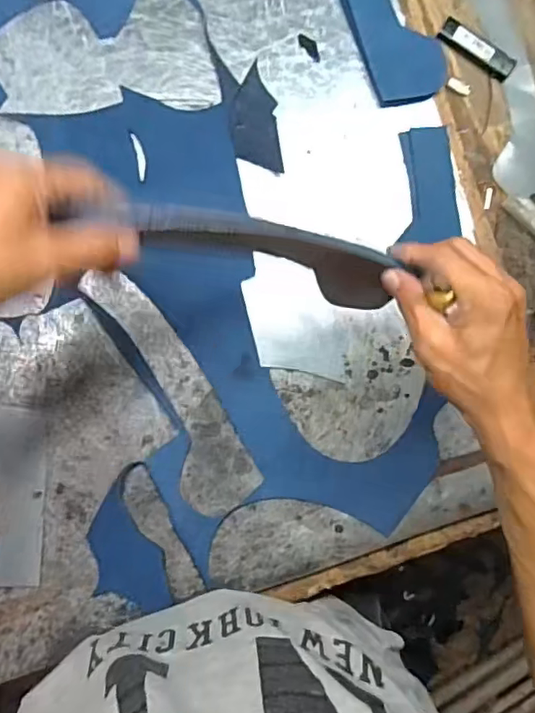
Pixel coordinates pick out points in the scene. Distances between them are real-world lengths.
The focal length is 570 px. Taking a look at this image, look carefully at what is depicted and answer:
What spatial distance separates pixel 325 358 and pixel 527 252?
0.233m

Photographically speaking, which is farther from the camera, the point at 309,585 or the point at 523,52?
the point at 523,52

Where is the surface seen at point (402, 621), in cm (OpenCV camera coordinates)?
(34.1, 67.0, 140.4)

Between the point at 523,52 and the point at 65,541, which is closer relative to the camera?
the point at 65,541

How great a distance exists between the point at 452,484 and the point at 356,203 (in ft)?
0.869

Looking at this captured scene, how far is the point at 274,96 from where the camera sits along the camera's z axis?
0.507 metres

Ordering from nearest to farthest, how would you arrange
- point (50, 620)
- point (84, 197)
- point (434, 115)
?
point (84, 197)
point (50, 620)
point (434, 115)

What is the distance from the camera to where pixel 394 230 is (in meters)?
0.510

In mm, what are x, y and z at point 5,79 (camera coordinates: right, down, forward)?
(-216, -228, 480)

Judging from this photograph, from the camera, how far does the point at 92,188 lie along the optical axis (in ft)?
1.015

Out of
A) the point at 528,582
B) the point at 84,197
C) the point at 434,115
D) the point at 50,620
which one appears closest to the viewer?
the point at 84,197

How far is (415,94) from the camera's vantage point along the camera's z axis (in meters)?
0.520

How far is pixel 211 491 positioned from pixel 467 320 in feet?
0.854

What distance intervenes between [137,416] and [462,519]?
0.299 metres

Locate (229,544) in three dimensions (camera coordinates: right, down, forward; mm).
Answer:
(-32, 161, 480)

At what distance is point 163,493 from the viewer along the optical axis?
0.479m

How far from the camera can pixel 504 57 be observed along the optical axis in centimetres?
54.5

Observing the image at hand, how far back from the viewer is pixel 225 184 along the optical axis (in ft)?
1.633

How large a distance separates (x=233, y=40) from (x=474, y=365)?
0.361 metres

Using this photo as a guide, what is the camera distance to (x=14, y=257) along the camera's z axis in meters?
0.273

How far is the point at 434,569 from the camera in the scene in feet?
4.583

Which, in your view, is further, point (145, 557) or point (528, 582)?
point (145, 557)

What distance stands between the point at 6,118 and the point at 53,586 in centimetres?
38.6
